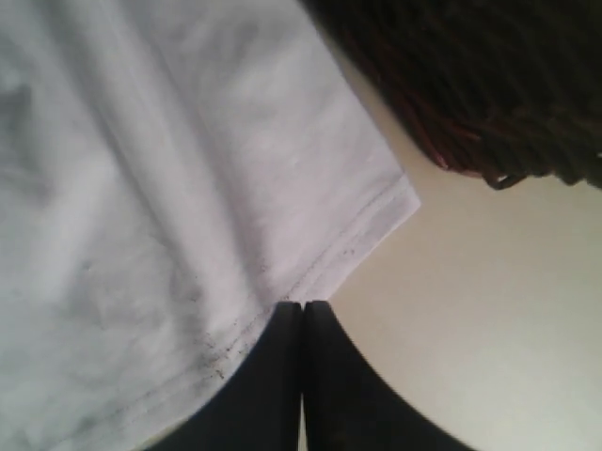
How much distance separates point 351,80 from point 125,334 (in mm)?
167

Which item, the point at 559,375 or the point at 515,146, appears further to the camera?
the point at 559,375

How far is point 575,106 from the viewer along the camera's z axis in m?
0.15

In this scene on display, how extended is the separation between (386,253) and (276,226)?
65 millimetres

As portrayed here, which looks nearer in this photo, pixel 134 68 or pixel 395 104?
pixel 134 68

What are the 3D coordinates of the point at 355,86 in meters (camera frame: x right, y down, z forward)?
(0.029, -0.062, 0.238)

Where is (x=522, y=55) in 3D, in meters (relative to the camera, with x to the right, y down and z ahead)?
(0.071, -0.048, 0.148)

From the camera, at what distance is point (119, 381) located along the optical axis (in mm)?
226

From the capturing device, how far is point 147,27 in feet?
0.68

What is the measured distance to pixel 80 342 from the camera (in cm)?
21.8

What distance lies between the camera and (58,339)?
216 mm

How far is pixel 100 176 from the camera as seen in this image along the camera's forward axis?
210mm

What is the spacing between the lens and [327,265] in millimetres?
247

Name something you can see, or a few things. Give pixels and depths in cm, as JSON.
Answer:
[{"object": "stitched hem", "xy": [320, 264], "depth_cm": 24.6}]

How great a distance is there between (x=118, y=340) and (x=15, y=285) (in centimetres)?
5.2

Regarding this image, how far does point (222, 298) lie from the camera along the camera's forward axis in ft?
0.77

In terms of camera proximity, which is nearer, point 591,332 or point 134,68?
point 134,68

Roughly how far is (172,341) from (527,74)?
19.2 cm
